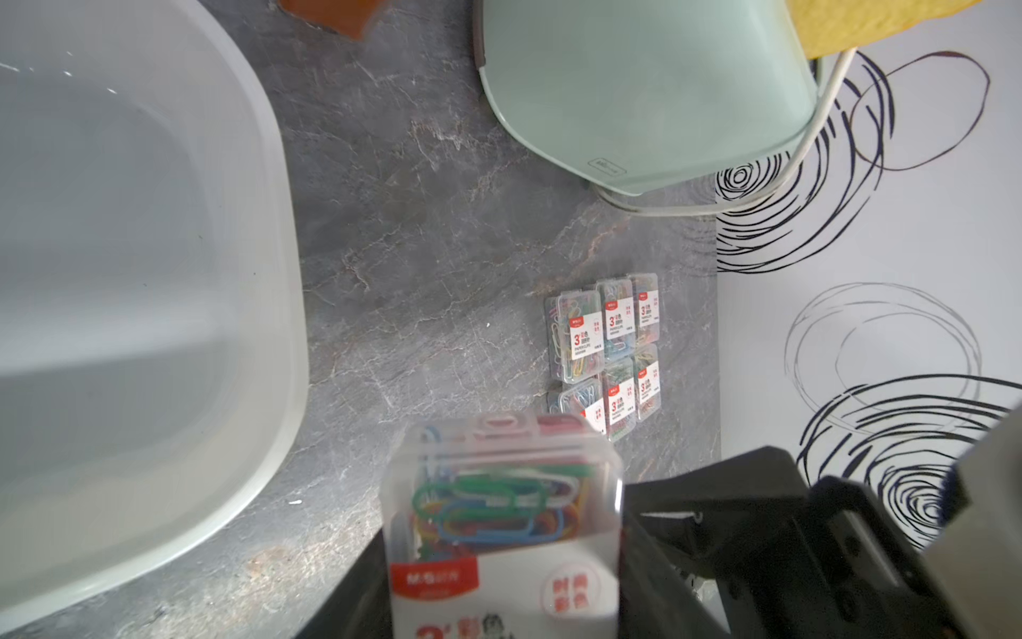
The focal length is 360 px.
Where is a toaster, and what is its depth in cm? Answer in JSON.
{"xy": [635, 82], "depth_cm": 19.8}
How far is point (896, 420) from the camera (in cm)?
48.8
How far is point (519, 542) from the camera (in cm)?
7.1
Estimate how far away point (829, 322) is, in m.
0.529
